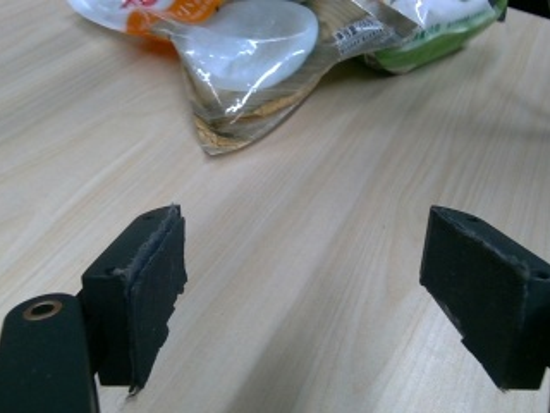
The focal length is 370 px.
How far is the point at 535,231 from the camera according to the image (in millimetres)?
200

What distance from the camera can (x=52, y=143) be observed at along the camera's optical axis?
0.21 meters

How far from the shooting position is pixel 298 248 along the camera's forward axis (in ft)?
0.60

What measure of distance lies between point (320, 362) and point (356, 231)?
6.8cm

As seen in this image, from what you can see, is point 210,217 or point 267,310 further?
point 210,217

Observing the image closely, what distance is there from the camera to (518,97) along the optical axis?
0.27 metres

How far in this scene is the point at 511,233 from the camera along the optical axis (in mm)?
198

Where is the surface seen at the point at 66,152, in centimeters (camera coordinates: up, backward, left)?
(3.0, -20.6, 11.7)

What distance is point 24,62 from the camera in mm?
252

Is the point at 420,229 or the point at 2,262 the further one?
the point at 420,229

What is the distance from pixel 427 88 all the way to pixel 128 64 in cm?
21.4

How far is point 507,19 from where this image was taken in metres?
0.35

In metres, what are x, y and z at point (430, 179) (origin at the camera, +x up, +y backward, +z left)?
(0.015, -0.216, -0.090)

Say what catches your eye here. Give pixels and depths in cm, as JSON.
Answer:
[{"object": "snack packets", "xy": [251, 42], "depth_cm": 22.4}]

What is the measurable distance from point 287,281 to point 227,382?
5.0cm

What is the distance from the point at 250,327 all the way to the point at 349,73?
20.0 centimetres

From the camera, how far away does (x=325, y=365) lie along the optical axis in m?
0.15
